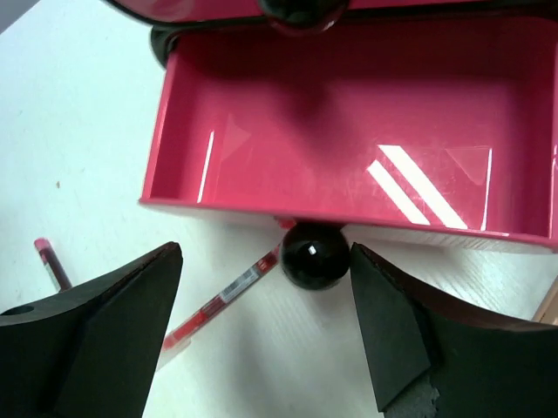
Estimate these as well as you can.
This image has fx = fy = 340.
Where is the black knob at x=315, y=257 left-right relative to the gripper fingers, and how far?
Should be 2.1 centimeters right.
